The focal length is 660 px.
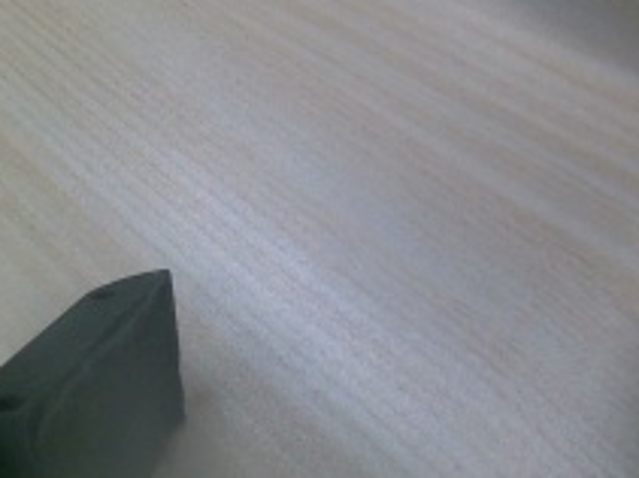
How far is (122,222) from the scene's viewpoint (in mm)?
163

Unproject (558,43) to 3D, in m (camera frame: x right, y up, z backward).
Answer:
(0.067, 0.055, -0.181)

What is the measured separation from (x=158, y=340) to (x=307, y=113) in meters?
0.095

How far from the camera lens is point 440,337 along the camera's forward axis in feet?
0.460

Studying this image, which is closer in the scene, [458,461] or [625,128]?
[458,461]

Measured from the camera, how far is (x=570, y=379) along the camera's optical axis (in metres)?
0.132

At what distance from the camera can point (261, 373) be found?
0.140 m

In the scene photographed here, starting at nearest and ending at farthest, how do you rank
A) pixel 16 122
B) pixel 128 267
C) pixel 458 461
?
pixel 458 461, pixel 128 267, pixel 16 122

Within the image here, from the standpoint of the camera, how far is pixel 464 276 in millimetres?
147

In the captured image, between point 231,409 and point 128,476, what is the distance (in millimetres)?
51

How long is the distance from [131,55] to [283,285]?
0.087 meters

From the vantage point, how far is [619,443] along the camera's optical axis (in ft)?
0.410

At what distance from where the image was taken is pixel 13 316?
0.153m

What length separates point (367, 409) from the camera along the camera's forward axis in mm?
134

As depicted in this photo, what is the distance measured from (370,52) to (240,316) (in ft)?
0.278

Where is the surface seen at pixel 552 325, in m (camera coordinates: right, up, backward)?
(0.051, -0.019, -0.139)

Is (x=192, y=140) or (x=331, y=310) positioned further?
(x=192, y=140)

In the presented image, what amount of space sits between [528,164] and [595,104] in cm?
2.8

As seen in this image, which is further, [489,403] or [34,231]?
[34,231]

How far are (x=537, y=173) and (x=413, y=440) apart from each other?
7.3 centimetres

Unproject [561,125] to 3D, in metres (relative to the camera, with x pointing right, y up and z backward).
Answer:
(0.063, 0.029, -0.166)

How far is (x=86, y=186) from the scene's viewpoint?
17.0cm

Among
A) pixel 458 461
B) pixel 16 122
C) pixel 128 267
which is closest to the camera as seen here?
pixel 458 461
